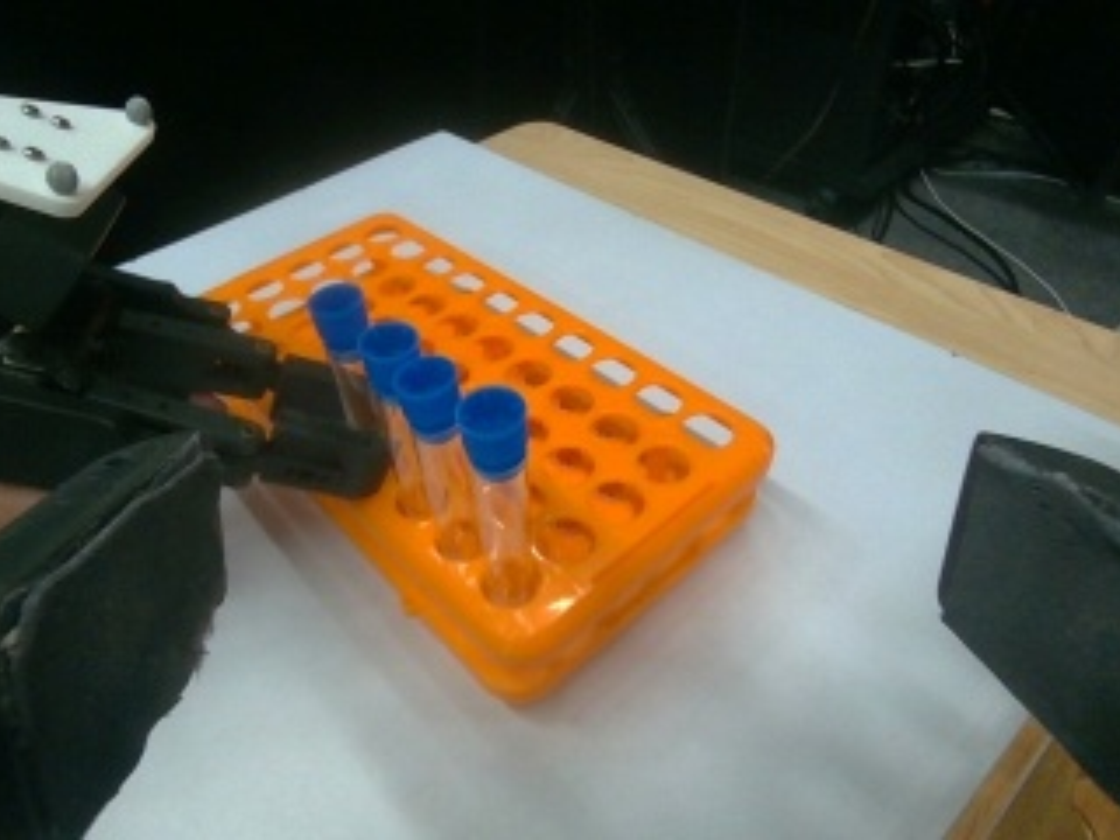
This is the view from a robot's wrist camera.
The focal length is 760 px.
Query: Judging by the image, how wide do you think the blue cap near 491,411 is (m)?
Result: Roughly 0.014 m
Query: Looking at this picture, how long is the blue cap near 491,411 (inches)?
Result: Roughly 0.8 in
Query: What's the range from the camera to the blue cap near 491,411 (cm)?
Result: Roughly 17.4 cm
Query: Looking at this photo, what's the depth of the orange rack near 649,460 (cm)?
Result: Roughly 26.0 cm
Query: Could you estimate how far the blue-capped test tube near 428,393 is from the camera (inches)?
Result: Roughly 7.2 in
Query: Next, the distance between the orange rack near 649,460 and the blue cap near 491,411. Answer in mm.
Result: Roughly 102 mm
